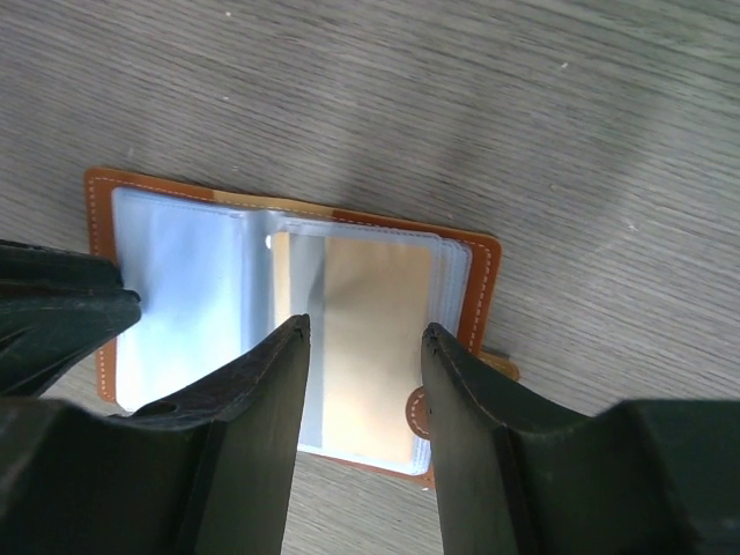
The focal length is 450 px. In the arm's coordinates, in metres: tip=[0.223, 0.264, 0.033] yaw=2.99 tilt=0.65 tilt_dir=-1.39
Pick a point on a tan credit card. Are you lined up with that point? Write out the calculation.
Tan credit card: at (376, 289)
Spot straight below the gripper: (371, 319)
Error right in the picture ≈ 0.001 m
Error up in the picture ≈ 0.011 m
Picture right, in the arm's axes = (cos(yaw), sin(yaw)) = (cos(2.99), sin(2.99)) = (-0.989, 0.151)
Picture up, in the arm's axes = (-sin(yaw), cos(yaw)) = (-0.151, -0.989)
Move = error right × picture right + error up × picture up = 0.001 × (-0.989, 0.151) + 0.011 × (-0.151, -0.989) = (-0.003, -0.011) m
Goal = tip + move = (0.223, 0.264) + (-0.003, -0.011) = (0.220, 0.253) m
Distance to move = √((-0.003)² + (-0.011)²) = 0.011 m
Lined up (within 0.02 m)? 0.011 < 0.02, so yes
